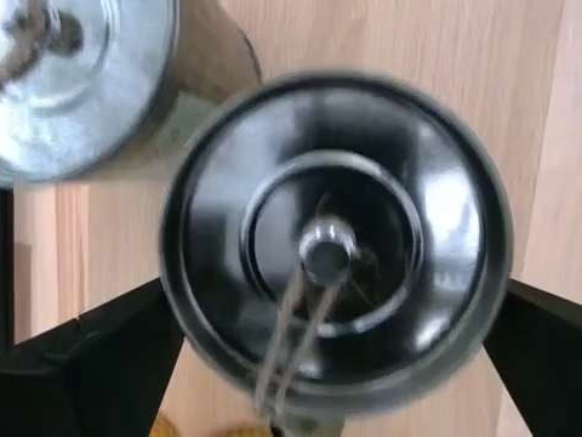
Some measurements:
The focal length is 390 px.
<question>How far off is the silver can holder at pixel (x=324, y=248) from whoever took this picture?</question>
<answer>The camera is 3.2 in from the silver can holder at pixel (x=324, y=248).</answer>
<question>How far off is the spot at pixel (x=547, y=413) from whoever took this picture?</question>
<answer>The camera is 3.0 in from the spot at pixel (x=547, y=413).</answer>
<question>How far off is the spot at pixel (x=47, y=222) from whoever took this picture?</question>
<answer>The camera is 13.5 in from the spot at pixel (x=47, y=222).</answer>
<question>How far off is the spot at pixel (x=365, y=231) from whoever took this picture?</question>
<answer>The camera is 3.3 in from the spot at pixel (x=365, y=231).</answer>
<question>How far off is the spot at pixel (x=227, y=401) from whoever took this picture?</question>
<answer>The camera is 7.3 in from the spot at pixel (x=227, y=401).</answer>
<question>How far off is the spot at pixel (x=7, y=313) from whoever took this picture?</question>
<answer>The camera is 13.9 in from the spot at pixel (x=7, y=313).</answer>
